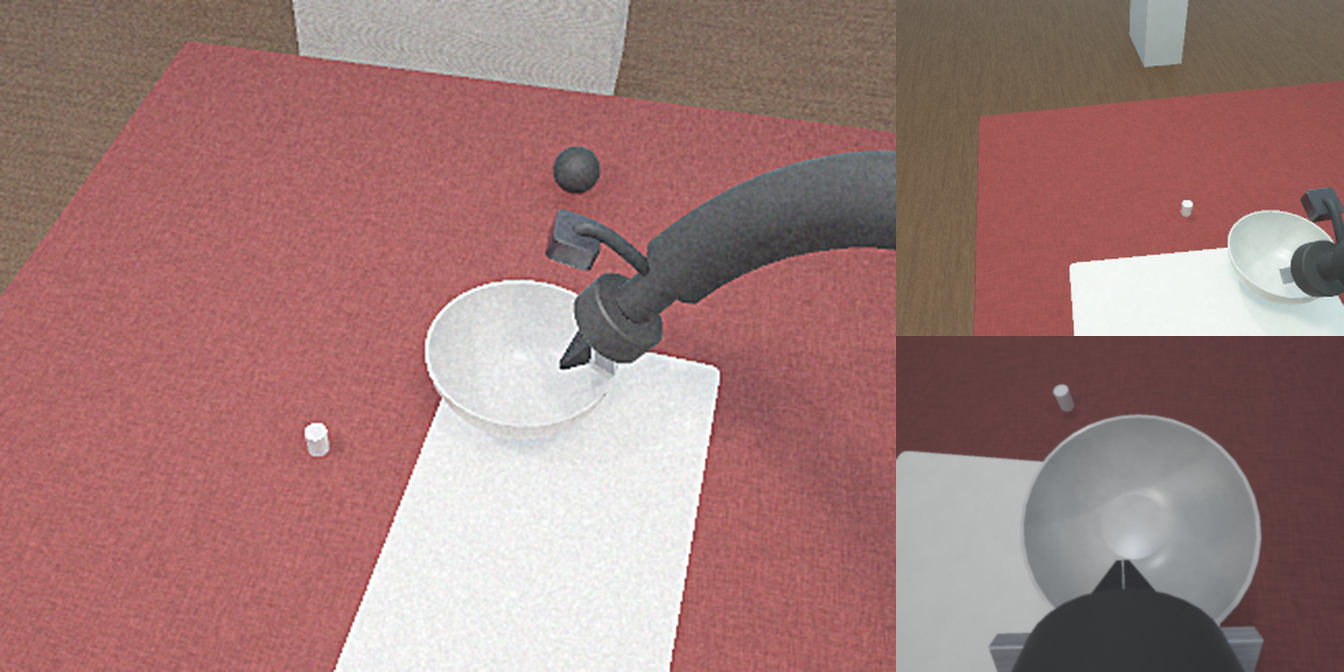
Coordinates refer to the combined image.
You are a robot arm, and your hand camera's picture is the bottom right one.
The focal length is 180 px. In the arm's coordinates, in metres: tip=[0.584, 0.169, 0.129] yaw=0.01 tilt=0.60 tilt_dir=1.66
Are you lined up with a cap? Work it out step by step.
Cap: pixel (1064, 397)
Where the gripper would land if lowered straight down: (1126, 560)
Offset right in the picture ≈ -0.075 m
Offset up in the picture ≈ 0.216 m
Picture right, in the arm's axes = (cos(yaw), sin(yaw)) = (cos(0.01), sin(0.01)) = (1.000, 0.010)
Picture up, in the arm's axes = (-sin(yaw), cos(yaw)) = (-0.010, 1.000)
Move = offset right × picture right + offset up × picture up = -0.075 × (1.000, 0.010) + 0.216 × (-0.010, 1.000) = (-0.077, 0.215) m
Goal = tip + move = (0.584, 0.169) + (-0.077, 0.215) = (0.507, 0.384) m
Length of the move = √((-0.077)² + 0.215²) = 0.228 m
Lined up (within 0.02 m)? 0.228 ≥ 0.02, so no
